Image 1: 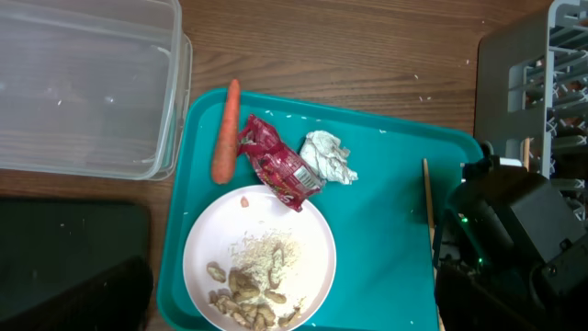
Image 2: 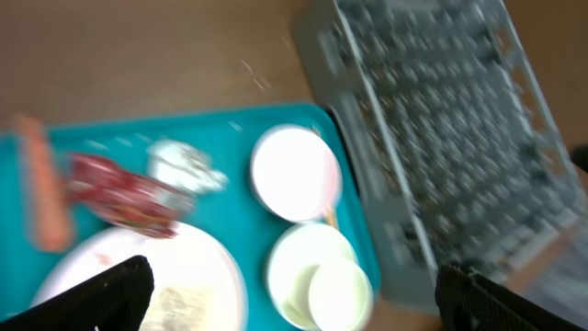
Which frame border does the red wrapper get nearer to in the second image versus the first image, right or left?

left

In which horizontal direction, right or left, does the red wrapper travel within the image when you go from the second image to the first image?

right

